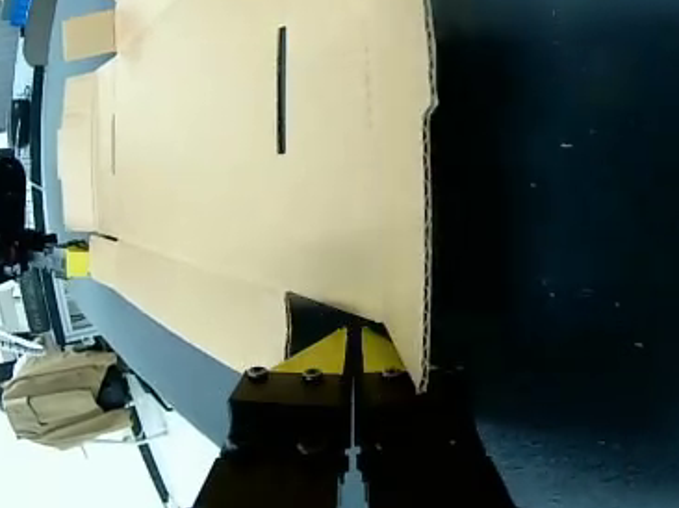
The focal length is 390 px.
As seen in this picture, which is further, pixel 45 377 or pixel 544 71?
pixel 45 377

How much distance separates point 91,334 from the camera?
119.4cm

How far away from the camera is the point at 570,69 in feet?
0.21

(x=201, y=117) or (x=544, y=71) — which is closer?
(x=544, y=71)

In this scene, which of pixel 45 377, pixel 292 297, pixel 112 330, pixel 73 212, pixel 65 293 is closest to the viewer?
pixel 292 297

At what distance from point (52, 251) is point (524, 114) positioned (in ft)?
1.15

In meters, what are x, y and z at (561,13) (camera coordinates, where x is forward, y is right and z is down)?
(0.062, 0.048, -0.050)

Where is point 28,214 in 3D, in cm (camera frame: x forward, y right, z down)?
(108.0, -112.5, -9.1)

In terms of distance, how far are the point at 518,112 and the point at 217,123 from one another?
0.11 metres

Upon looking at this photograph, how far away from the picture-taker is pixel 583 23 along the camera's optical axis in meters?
0.06

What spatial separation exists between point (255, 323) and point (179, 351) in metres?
0.10

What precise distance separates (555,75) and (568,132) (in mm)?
13

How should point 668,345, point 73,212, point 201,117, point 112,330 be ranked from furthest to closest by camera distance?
point 112,330, point 73,212, point 201,117, point 668,345

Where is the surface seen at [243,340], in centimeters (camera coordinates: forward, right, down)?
(14.5, -3.6, 3.4)

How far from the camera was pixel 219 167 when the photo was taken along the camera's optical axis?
14.5 cm

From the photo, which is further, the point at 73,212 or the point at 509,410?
the point at 73,212

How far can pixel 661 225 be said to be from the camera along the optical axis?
60 mm

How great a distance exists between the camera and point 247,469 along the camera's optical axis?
6.2cm

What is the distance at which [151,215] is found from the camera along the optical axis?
0.20 m

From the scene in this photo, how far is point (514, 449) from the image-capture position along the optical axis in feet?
0.30

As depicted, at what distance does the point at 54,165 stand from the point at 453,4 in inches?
22.61

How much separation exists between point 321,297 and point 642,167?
9.3 centimetres

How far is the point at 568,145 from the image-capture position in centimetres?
7.0
